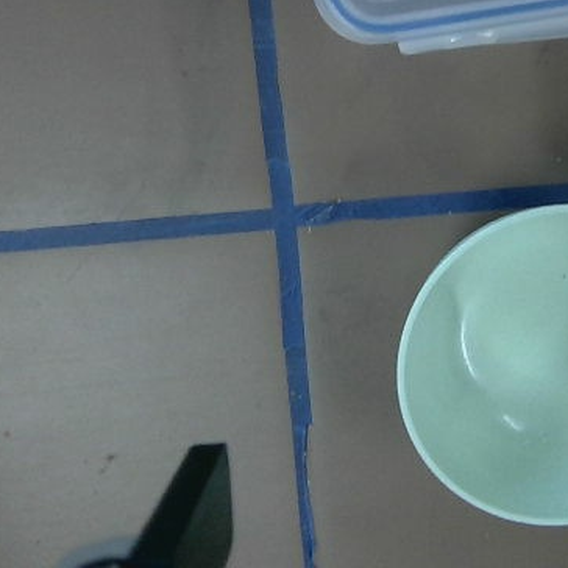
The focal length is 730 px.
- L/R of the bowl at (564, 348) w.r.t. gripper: Right
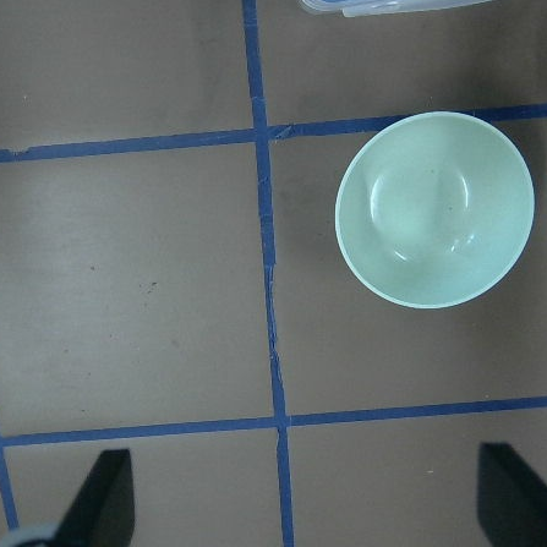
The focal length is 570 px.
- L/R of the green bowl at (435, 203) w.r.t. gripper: Right
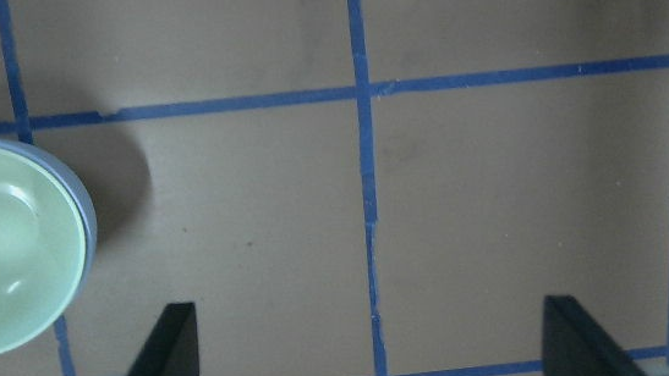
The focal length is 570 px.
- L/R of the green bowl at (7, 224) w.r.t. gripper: Left
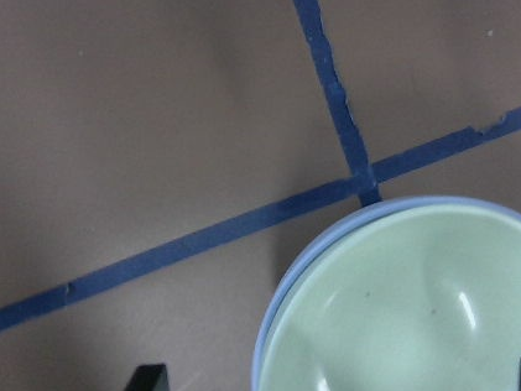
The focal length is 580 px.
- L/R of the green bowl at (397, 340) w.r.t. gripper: Right
